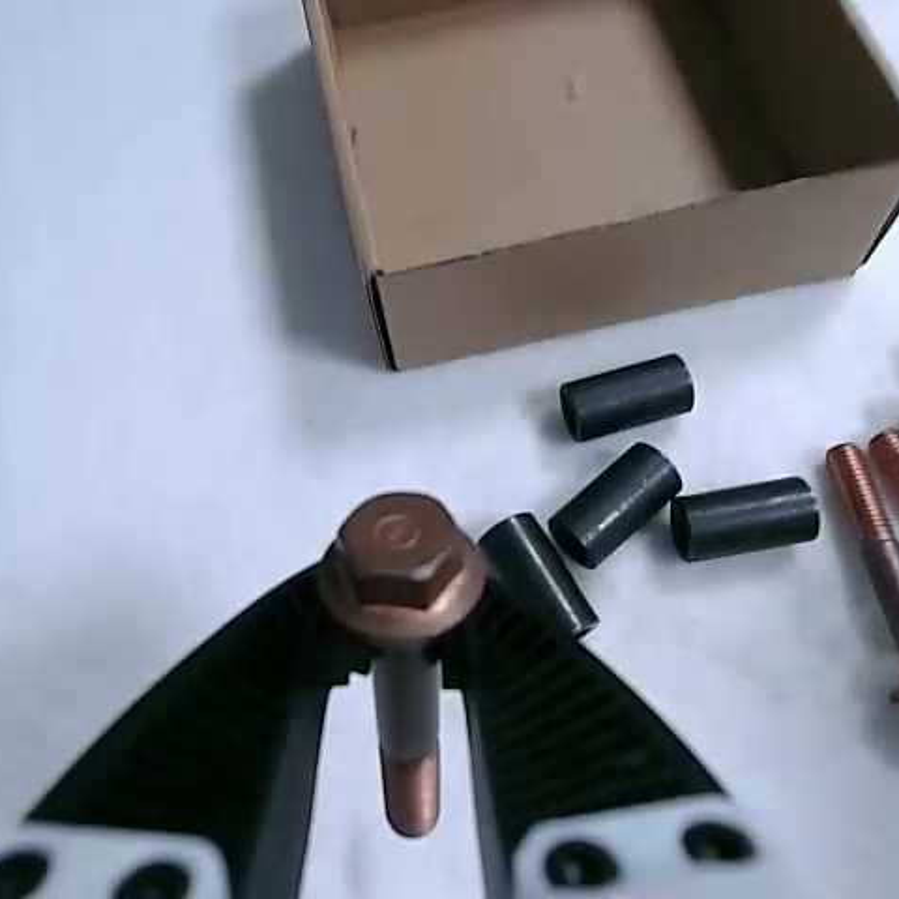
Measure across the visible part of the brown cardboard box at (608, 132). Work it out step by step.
Actual span: about 15.2 cm
Edge pixels: (342, 188), (894, 74)
Span in pixels = sqrt((894 - 342)^2 + (188 - 74)^2) = 564 px
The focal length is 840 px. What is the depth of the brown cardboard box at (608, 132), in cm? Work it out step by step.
Distance = focal length * actual span / span in pixels = 840 * 15.2 / 564 = 22.6 cm
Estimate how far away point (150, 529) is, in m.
0.246
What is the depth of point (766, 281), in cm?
25.9
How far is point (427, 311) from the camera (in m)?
0.235
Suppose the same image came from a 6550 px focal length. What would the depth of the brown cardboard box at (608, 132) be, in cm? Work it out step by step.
Distance = focal length * actual span / span in pixels = 6550 * 15.2 / 564 = 176.5 cm
